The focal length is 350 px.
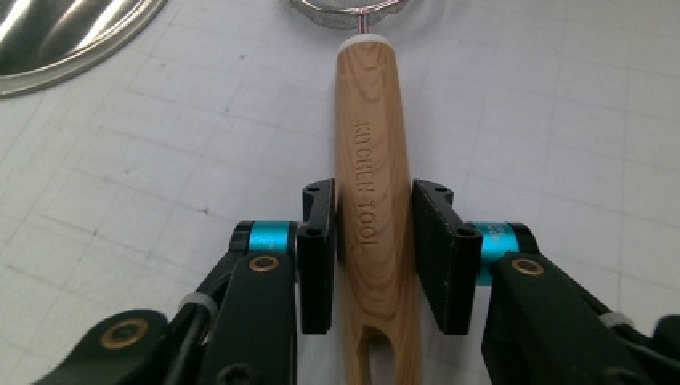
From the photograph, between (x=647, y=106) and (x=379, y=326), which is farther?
(x=647, y=106)

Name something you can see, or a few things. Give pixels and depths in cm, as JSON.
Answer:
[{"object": "wooden handle", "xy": [372, 161], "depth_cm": 9.4}]

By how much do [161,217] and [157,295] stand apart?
0.027m

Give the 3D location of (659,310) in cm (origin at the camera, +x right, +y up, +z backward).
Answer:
(9.1, -3.3, -9.8)

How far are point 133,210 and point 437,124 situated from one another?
0.378ft

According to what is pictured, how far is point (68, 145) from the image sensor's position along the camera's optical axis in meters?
0.140

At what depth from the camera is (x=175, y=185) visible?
0.421ft

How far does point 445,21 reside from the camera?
147 millimetres

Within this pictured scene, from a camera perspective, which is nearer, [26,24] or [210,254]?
[210,254]

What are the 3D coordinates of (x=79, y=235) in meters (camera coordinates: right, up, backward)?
(-0.094, -0.015, -0.124)

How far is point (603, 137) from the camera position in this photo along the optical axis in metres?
0.120

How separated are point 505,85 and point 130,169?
0.482 ft

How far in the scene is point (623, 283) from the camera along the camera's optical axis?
0.102 metres

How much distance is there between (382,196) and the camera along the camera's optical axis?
0.297ft

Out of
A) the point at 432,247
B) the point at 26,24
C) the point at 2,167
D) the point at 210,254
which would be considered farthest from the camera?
the point at 26,24

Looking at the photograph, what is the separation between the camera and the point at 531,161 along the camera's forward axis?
0.119 meters

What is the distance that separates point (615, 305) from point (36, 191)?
202 millimetres

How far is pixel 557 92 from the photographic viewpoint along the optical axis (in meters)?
0.129
